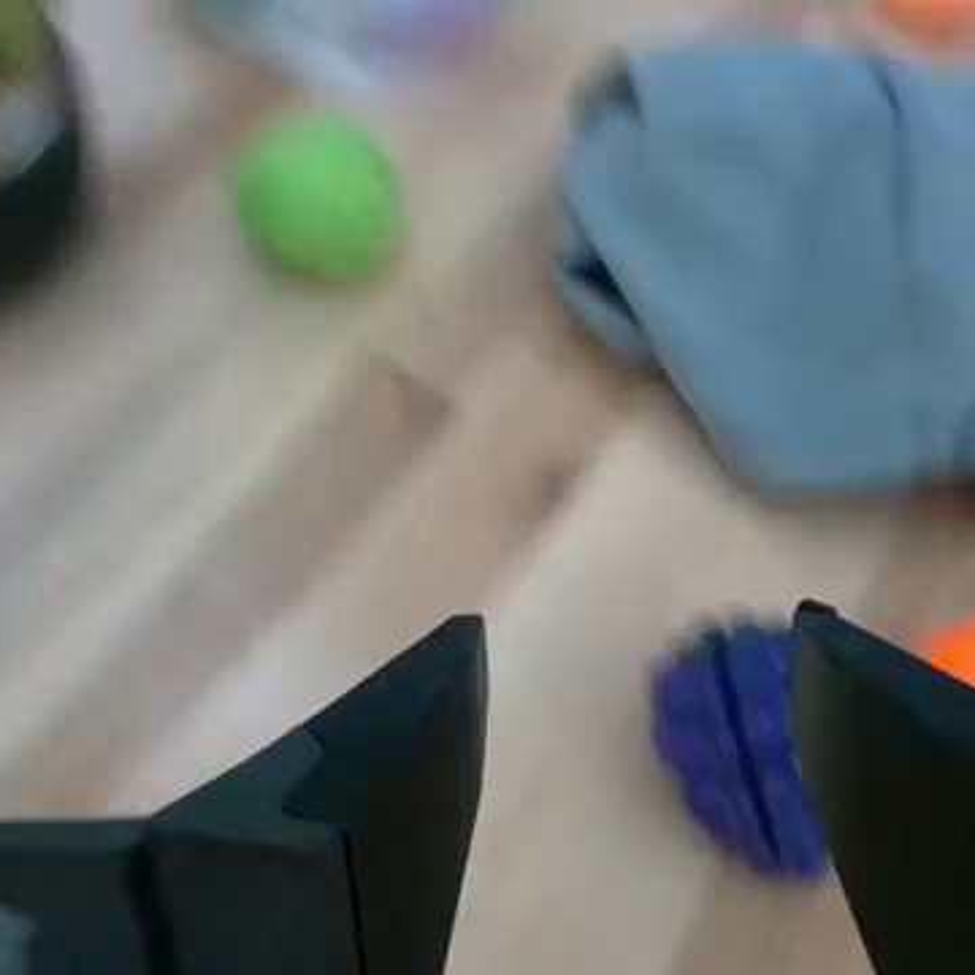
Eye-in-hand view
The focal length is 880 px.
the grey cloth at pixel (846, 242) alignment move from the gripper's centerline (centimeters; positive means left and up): (-8.0, +3.7)
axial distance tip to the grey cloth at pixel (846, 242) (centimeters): 18.3
